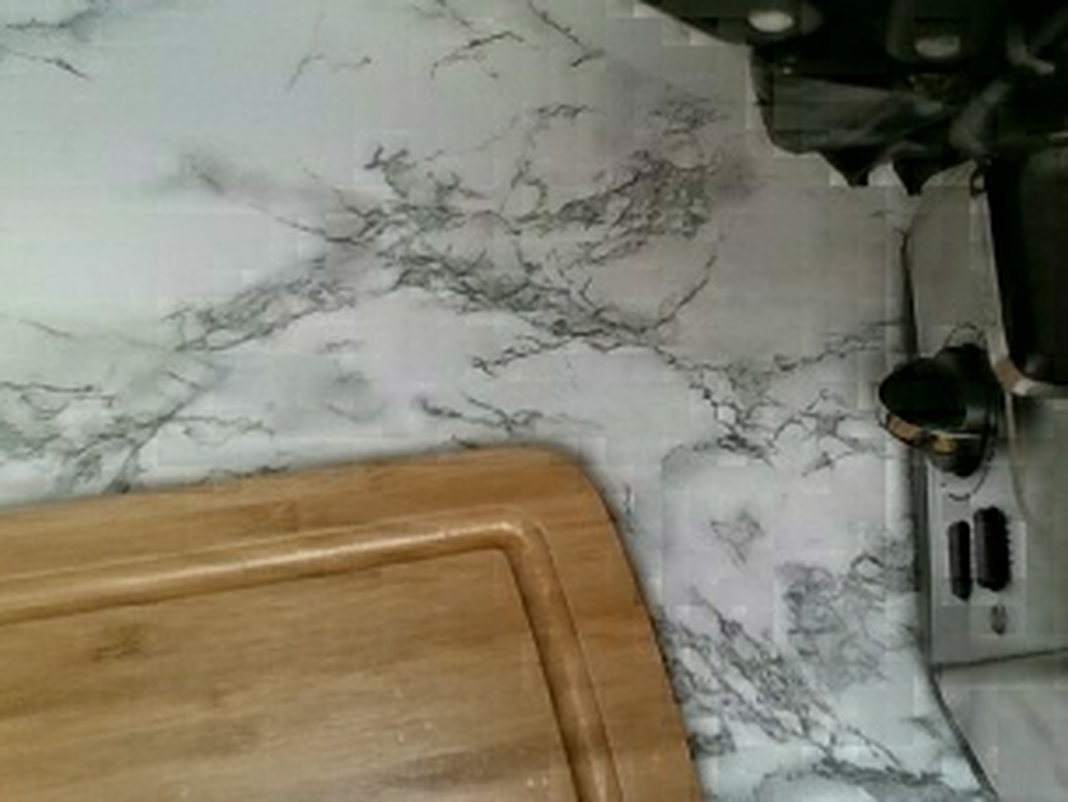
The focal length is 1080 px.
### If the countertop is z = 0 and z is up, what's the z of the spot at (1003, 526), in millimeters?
~68 millimetres

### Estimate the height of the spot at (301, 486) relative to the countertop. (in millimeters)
~19 millimetres

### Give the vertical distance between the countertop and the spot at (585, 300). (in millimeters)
~0 millimetres

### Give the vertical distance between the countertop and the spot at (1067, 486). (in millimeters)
~93 millimetres

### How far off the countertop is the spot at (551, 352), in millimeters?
~0 millimetres

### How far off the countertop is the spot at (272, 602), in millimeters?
~19 millimetres

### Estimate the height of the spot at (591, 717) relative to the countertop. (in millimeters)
~18 millimetres

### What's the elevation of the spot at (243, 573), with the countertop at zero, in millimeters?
~19 millimetres

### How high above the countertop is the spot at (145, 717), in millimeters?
~19 millimetres

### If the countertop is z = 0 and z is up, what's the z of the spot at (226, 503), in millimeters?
~19 millimetres

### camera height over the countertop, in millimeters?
~268 millimetres

